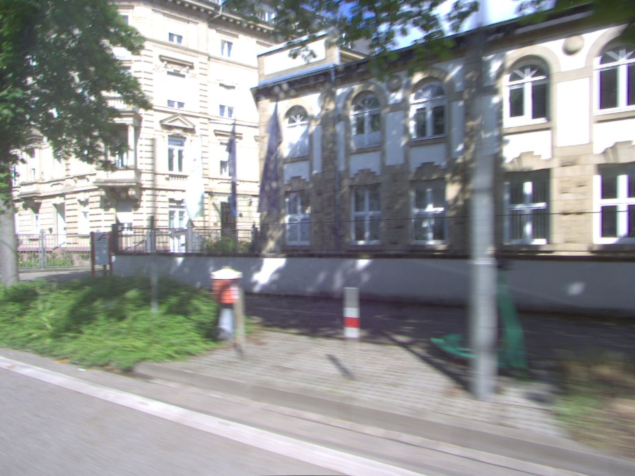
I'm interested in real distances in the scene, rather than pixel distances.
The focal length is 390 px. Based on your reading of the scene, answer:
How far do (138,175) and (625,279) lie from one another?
2292cm

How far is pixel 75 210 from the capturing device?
80.4ft

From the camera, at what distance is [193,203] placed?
15.0 meters

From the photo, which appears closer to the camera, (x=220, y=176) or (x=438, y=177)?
(x=438, y=177)

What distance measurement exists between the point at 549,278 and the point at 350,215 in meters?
9.13

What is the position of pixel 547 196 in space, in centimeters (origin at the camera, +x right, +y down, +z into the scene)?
(721, -126, 1246)

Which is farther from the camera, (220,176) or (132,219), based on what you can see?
(220,176)

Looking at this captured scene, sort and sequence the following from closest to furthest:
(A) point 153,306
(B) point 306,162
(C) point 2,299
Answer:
(A) point 153,306
(C) point 2,299
(B) point 306,162

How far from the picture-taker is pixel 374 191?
1573 centimetres

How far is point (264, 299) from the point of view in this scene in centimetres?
950

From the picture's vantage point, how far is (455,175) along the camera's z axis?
13606 millimetres

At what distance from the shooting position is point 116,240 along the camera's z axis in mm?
13287

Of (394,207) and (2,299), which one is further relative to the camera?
(394,207)

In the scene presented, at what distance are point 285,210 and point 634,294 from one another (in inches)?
499

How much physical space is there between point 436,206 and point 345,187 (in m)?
3.55

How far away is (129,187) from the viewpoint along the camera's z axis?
2226 centimetres

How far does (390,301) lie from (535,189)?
7860mm

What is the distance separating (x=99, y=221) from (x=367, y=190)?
17.0 metres

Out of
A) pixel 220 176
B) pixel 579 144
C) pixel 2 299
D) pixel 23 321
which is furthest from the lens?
pixel 220 176

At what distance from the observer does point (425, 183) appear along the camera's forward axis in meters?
14.8

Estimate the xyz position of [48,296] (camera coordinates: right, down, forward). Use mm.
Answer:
(-4983, 1035, 7060)

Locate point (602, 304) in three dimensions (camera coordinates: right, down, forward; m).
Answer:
(4.80, 1.09, 6.70)

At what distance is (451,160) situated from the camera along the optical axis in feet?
45.0
